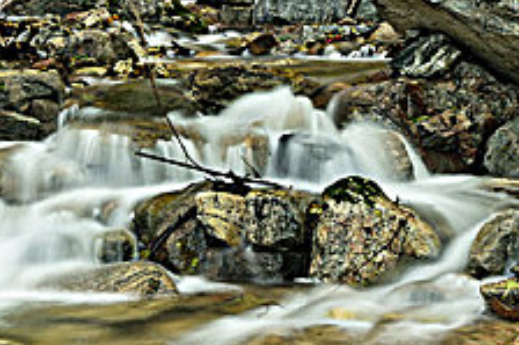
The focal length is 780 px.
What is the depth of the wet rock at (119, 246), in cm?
564.1
